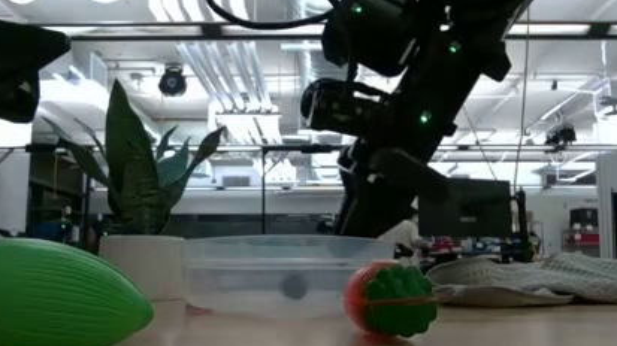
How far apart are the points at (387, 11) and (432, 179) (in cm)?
16.0
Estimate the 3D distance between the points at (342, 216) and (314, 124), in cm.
9.4
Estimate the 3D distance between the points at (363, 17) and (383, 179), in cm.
15.6
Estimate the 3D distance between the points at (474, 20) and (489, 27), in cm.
1.6
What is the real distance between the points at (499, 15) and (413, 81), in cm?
8.4
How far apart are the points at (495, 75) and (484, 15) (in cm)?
4.9
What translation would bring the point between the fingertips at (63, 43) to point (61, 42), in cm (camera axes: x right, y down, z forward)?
0.1, 0.0, -0.4
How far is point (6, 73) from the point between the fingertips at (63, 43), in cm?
5.0
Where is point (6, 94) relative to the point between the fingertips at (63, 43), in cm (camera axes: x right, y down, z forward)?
-6.2, 3.2, 2.8
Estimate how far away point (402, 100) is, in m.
0.391
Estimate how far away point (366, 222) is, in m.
0.400
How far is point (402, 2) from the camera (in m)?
0.417
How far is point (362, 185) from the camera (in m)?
0.373
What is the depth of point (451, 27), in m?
0.436
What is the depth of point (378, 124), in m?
0.388
